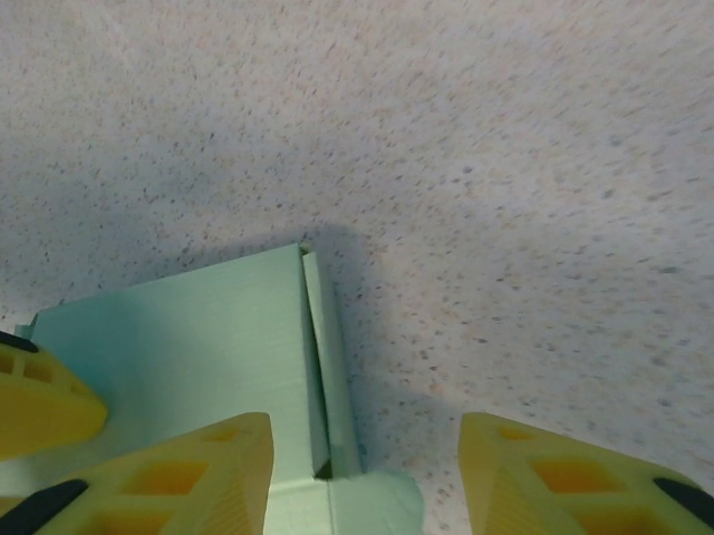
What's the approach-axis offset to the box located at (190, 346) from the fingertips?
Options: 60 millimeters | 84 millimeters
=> 84 millimeters
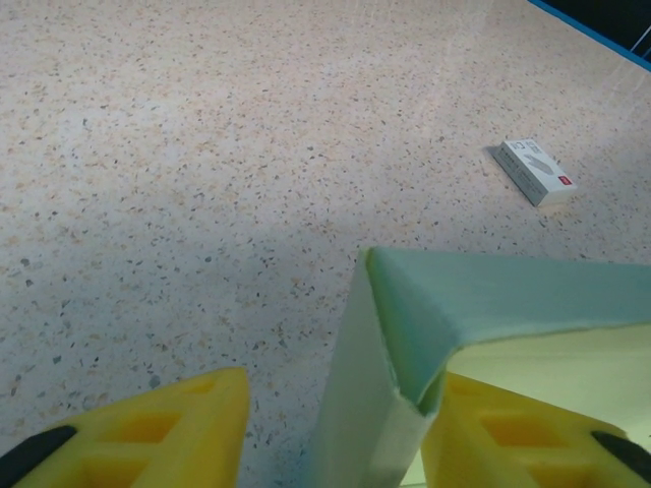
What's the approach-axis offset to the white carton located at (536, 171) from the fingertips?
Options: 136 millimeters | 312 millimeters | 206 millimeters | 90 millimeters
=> 206 millimeters
